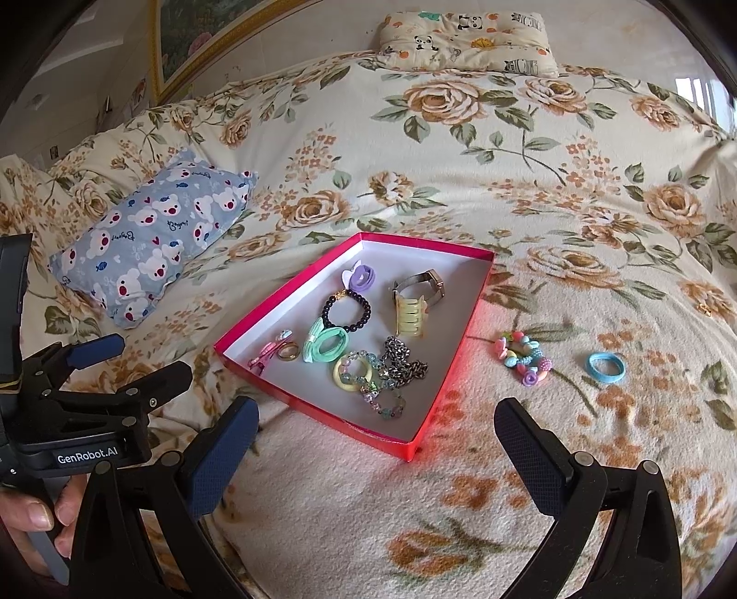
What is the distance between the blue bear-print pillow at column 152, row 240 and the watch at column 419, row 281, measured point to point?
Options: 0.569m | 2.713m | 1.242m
0.569m
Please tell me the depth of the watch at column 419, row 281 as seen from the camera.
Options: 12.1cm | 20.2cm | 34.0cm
34.0cm
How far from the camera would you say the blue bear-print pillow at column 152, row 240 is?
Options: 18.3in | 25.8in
18.3in
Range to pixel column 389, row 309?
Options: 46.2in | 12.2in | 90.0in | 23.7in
12.2in
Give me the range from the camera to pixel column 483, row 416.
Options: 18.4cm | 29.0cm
18.4cm
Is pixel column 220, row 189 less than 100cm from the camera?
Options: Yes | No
Yes
